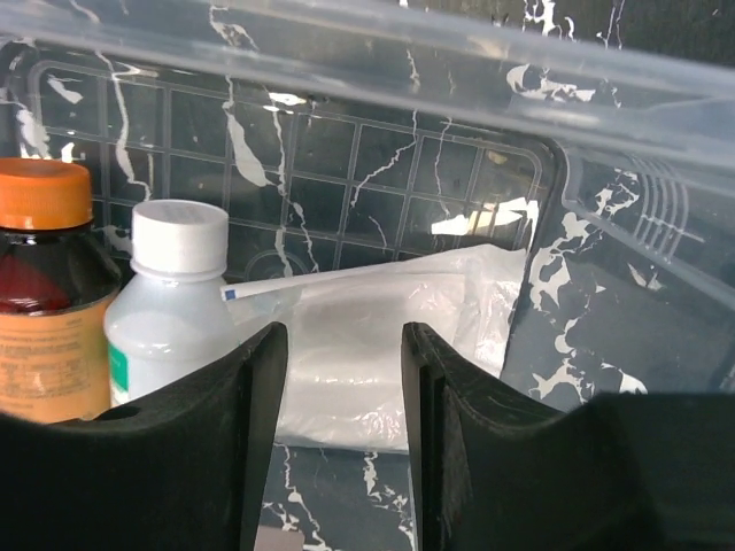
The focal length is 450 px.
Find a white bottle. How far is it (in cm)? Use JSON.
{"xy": [169, 326], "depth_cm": 14.1}
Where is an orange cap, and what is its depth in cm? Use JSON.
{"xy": [44, 192], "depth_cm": 13.2}
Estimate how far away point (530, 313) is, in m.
0.187
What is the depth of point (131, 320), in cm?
14.0
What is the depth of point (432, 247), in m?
0.175
